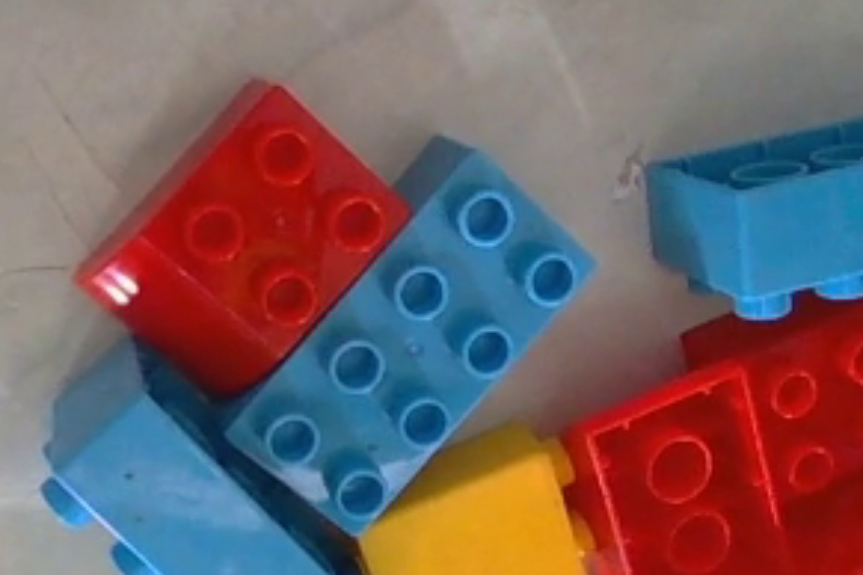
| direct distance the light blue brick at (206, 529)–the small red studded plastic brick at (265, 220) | 0.049 meters. |
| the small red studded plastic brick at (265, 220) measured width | 0.045 meters. |
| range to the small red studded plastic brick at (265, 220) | 0.187 meters. |
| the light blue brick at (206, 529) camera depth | 0.182 meters. |
